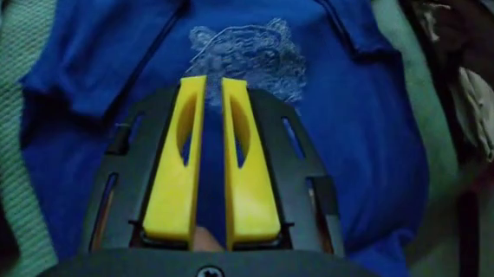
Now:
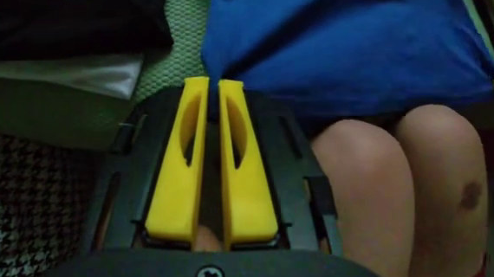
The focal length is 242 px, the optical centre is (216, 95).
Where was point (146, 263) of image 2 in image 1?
on the gripper
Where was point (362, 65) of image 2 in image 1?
hidden
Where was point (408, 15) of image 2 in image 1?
[346, 148]
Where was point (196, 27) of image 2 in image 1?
[39, 227]
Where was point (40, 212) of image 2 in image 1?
out of view
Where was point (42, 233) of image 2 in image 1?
out of view
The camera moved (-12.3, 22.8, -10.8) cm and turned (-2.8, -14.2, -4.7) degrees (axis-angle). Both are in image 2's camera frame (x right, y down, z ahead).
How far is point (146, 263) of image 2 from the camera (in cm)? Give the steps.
In image 1: it moves with the camera, so can't triangulate
Depth by eye ≈ 4.9 cm
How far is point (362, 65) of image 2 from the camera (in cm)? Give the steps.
In image 1: hidden, so can't triangulate
Depth by eye ≈ 33.3 cm
